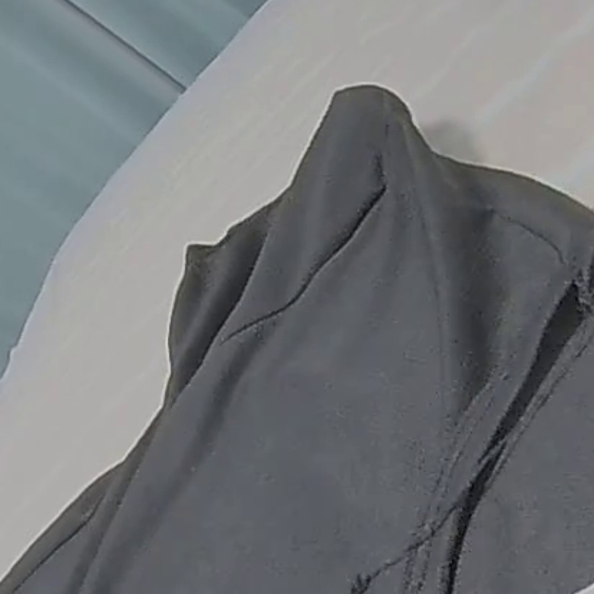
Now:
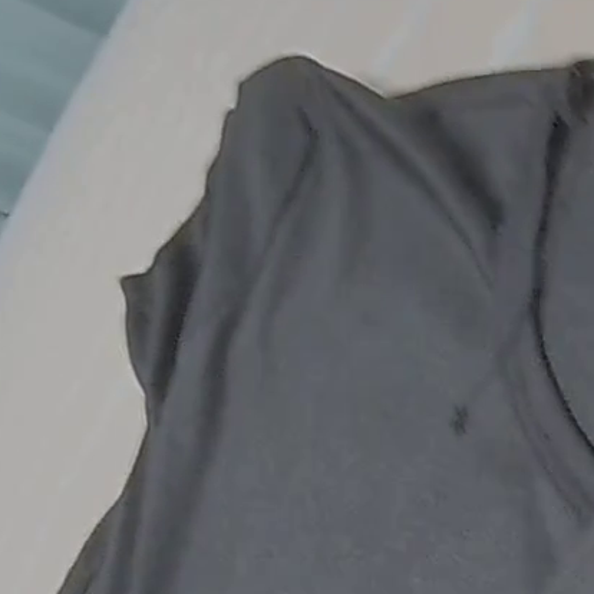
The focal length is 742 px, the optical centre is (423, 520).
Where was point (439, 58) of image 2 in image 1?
[528, 142]
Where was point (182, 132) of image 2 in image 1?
[318, 97]
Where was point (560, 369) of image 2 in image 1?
[459, 586]
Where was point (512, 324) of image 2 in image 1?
[440, 512]
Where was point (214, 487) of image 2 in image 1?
[182, 509]
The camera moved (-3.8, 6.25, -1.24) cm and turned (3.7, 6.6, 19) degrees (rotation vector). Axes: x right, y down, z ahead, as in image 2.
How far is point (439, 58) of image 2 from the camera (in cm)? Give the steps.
In image 1: (528, 142)
Lens distortion: too large to triangulate
Depth by eye ≈ 25.5 cm
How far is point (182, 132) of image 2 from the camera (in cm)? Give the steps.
In image 1: (318, 97)
Lens distortion: too large to triangulate
Depth by eye ≈ 46.8 cm
